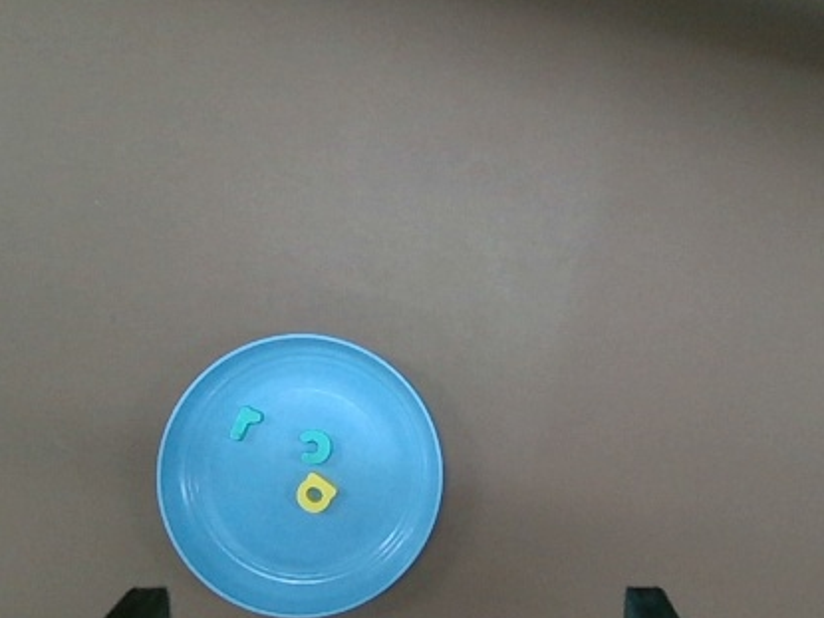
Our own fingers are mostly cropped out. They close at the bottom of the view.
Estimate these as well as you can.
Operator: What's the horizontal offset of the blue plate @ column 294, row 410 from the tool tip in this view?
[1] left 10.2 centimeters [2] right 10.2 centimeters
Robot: 1
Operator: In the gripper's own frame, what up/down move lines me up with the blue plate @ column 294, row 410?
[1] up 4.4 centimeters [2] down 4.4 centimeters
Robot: 2
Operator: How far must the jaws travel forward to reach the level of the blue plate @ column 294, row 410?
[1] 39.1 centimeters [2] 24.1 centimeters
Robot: 1
